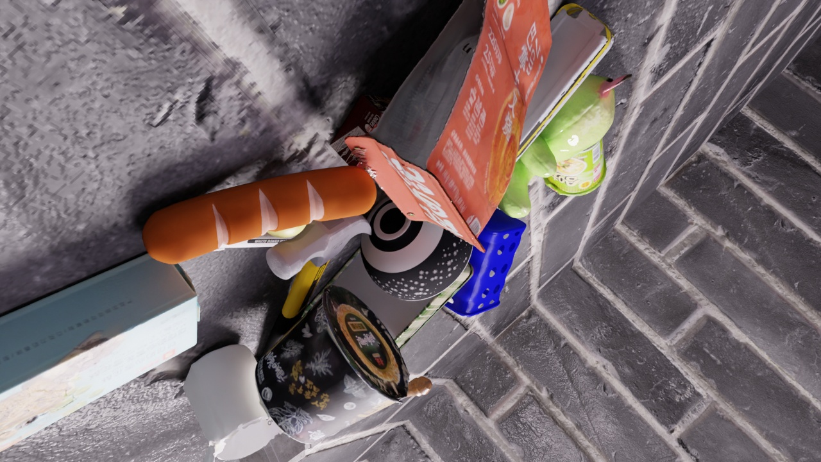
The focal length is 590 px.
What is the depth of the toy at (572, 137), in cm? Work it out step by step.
Endpoints: (626, 74), (507, 215)
Actual span ≈ 21.6 cm
Span in pixels = √((626 − 507)² + (215 − 74)²) = 185 px
Distance from the camera = focal length × actual span ÷ span in pixels = 590 × 21.6 ÷ 185 = 68.9 cm
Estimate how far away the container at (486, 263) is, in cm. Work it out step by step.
Endpoints: (513, 217), (466, 316)
Actual span ≈ 13.4 cm
Span in pixels = √((513 − 466)² + (316 − 217)²) = 110 px
Distance from the camera = focal length × actual span ÷ span in pixels = 590 × 13.4 ÷ 110 = 71.9 cm
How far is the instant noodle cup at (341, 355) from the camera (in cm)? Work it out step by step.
Endpoints: (260, 398), (390, 332)
Actual span ≈ 14.8 cm
Span in pixels = √((390 − 260)² + (398 − 332)²) = 146 px
Distance from the camera = focal length × actual span ÷ span in pixels = 590 × 14.8 ÷ 146 = 59.8 cm
